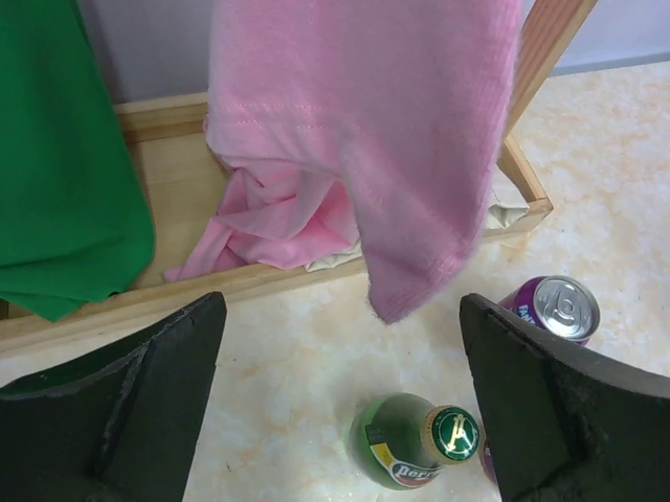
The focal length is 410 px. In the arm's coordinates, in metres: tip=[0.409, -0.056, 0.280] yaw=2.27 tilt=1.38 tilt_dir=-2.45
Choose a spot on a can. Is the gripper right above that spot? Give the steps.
Can: at (557, 303)
Spot straight below the gripper: (342, 304)
Offset right in the picture ~ 0.177 m
Offset up in the picture ~ 0.065 m
Picture right, in the arm's axes = (cos(yaw), sin(yaw)) = (cos(2.27), sin(2.27)) = (-0.644, 0.765)
Picture up, in the arm's axes = (-sin(yaw), cos(yaw)) = (-0.765, -0.644)
Move = offset right * picture right + offset up * picture up = 0.177 * (-0.644, 0.765) + 0.065 * (-0.765, -0.644) = (-0.164, 0.094) m
Target = tip + move = (0.409, -0.056) + (-0.164, 0.094) = (0.245, 0.038) m
Distance to move = sqrt((-0.164)**2 + 0.094**2) = 0.189 m
Lined up (within 0.02 m)? 0.189 >= 0.02, so no
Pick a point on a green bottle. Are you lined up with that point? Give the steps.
Green bottle: at (405, 438)
Spot straight below the gripper: (342, 304)
Offset right in the picture ~ 0.043 m
Offset up in the picture ~ -0.036 m
Picture right, in the arm's axes = (cos(yaw), sin(yaw)) = (cos(2.27), sin(2.27)) = (-0.644, 0.765)
Picture up, in the arm's axes = (-sin(yaw), cos(yaw)) = (-0.765, -0.644)
Move = offset right * picture right + offset up * picture up = 0.043 * (-0.644, 0.765) + (-0.036) * (-0.765, -0.644) = (0.000, 0.056) m
Target = tip + move = (0.409, -0.056) + (0.000, 0.056) = (0.409, 0.000) m
Distance to move = sqrt(0.000**2 + 0.056**2) = 0.056 m
Lined up (within 0.02 m)? 0.056 >= 0.02, so no
